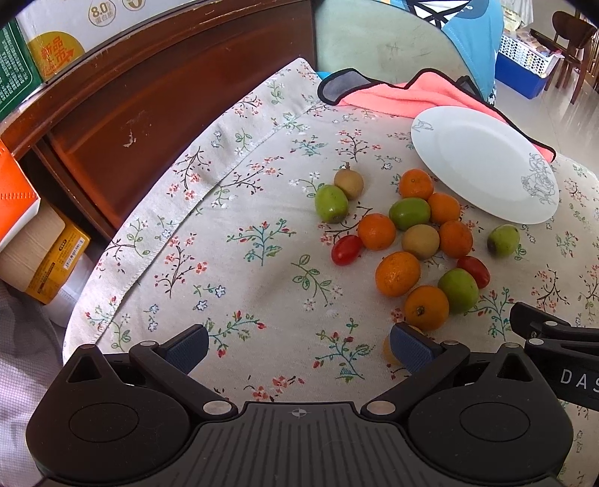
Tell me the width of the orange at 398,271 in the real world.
I'd say 3.5 centimeters.
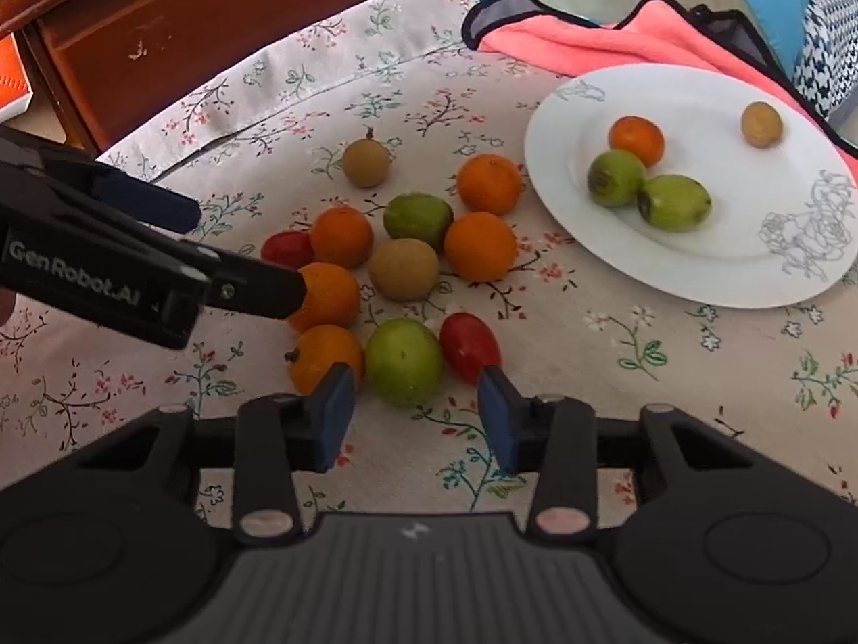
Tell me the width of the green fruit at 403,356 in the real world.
I'd say 2.9 centimeters.
